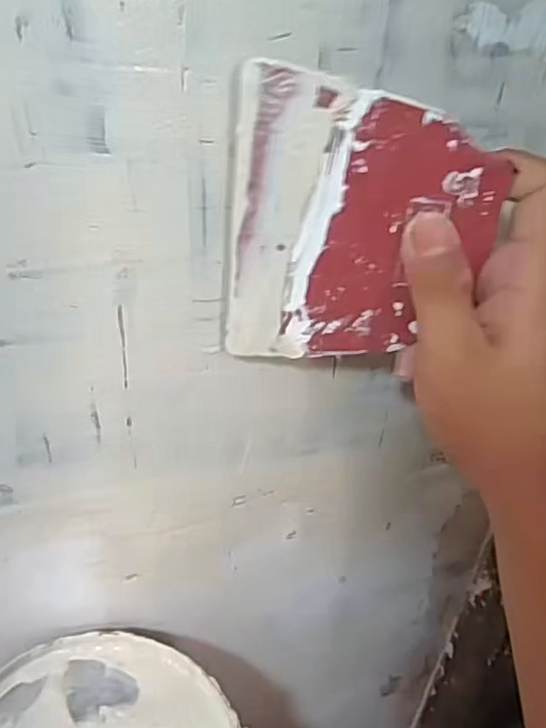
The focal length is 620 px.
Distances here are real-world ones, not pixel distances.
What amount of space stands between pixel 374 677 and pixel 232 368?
1.200 ft

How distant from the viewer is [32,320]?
0.847 ft

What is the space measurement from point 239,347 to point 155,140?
0.10 meters

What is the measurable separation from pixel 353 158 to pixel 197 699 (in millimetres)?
292

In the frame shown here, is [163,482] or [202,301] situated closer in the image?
[202,301]

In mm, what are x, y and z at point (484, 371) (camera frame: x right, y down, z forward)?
(80, 2, 244)

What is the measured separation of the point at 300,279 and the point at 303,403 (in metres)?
0.09

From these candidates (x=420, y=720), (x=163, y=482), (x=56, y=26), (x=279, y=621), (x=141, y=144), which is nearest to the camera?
(x=56, y=26)

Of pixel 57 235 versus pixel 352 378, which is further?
pixel 352 378

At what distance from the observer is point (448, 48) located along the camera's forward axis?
0.27m

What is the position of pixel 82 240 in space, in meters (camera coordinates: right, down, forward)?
(-0.078, -0.050, 0.248)

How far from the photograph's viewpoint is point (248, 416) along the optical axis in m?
0.33

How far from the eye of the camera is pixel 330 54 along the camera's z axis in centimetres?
24.8

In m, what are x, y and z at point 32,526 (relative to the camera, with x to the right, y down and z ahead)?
(-0.125, 0.084, 0.316)

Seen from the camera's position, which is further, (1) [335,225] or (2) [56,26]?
(1) [335,225]

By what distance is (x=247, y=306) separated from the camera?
11.11 inches

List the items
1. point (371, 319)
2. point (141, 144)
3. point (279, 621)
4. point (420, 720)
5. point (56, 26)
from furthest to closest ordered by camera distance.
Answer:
point (420, 720)
point (279, 621)
point (371, 319)
point (141, 144)
point (56, 26)

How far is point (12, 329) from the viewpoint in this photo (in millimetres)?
257

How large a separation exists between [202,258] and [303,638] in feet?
1.04

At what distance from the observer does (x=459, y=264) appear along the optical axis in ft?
0.81

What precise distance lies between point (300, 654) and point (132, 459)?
0.801 ft

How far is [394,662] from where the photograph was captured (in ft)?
1.77

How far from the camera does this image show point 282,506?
381 millimetres
